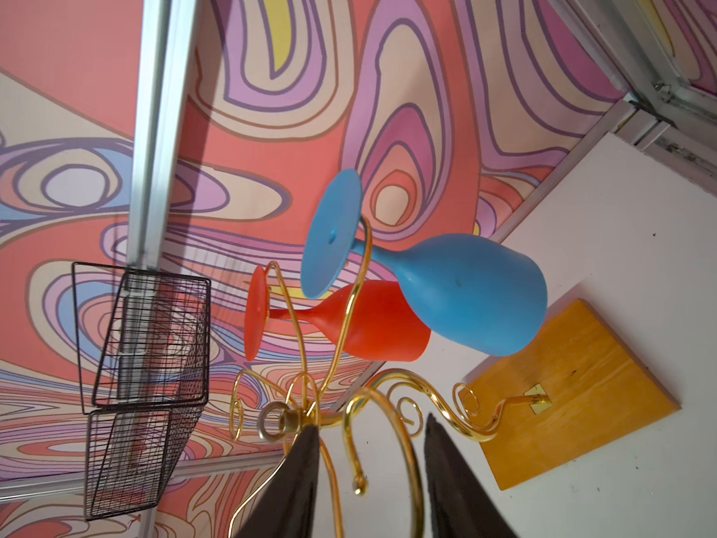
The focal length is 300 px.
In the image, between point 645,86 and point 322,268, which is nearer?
point 322,268

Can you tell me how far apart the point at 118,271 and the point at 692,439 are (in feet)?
2.12

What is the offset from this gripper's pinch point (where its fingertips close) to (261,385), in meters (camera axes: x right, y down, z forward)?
(-0.224, 0.201, 0.609)

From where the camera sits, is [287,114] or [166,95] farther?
[287,114]

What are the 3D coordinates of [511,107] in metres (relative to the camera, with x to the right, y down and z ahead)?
(0.181, -0.178, 0.351)

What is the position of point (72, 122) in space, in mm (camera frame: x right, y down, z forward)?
(-261, -126, 282)

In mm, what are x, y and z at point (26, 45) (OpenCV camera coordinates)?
(-257, -163, 240)

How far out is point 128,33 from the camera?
0.807 ft

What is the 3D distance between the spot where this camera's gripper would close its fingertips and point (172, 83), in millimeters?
278

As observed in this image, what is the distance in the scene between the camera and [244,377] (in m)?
0.66

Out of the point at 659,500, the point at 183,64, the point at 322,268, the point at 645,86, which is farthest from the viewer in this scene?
the point at 645,86

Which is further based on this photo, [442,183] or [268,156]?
[442,183]

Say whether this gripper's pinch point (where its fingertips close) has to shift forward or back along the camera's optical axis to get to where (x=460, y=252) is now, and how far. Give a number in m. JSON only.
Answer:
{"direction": "forward", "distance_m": 0.106}

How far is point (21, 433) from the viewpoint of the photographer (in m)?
0.63

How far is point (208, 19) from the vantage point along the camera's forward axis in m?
0.25

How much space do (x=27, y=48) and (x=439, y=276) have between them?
0.36 m

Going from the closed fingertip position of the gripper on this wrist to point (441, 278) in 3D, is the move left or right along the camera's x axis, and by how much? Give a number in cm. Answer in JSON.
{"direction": "right", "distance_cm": 5.3}

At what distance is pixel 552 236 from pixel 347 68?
320 mm

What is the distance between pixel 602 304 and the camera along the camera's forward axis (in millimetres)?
333

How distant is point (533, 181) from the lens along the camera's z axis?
435 millimetres

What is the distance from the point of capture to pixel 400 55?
0.29 metres

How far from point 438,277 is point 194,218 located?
1.044 feet

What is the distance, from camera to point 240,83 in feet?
0.93

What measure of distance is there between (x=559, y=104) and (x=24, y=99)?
0.54 metres

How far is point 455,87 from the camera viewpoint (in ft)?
1.06

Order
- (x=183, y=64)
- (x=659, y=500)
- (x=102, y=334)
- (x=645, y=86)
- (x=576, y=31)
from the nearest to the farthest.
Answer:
(x=183, y=64) → (x=659, y=500) → (x=576, y=31) → (x=645, y=86) → (x=102, y=334)

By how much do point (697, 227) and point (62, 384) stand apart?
3.024 ft
